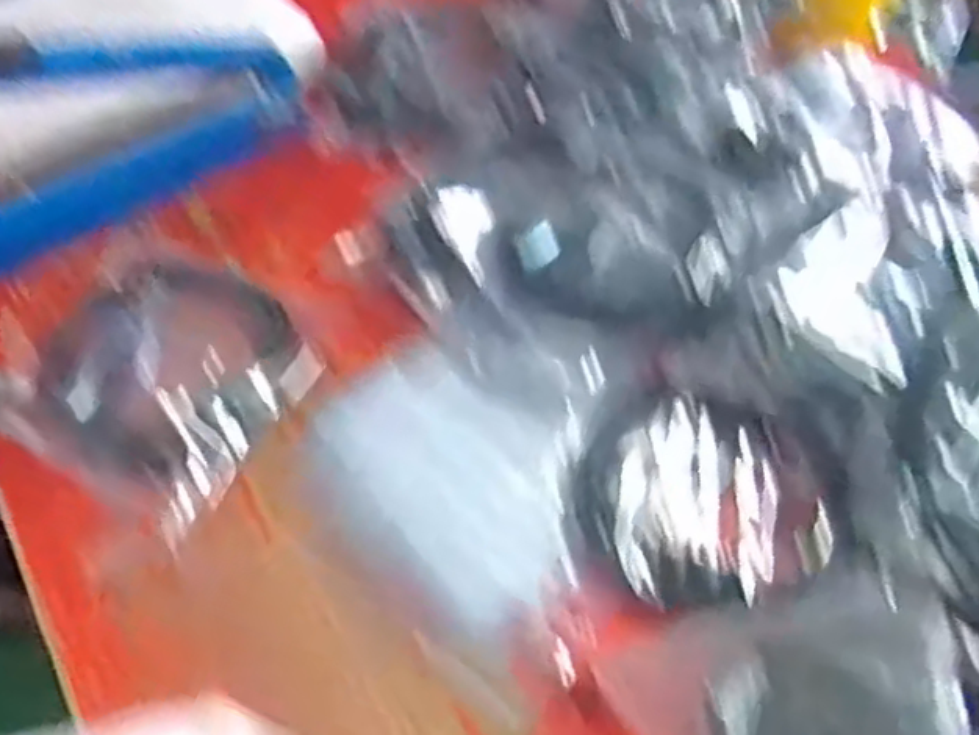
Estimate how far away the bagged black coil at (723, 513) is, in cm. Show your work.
Edges: (574, 504), (834, 504)
Physical size ≈ 22.6 cm
Size in the image = 834 − 574 = 260 px
Focal length ≈ 970 px
Depth = focal length × physical size / size in the image = 970 × 22.6 / 260 = 84.3 cm
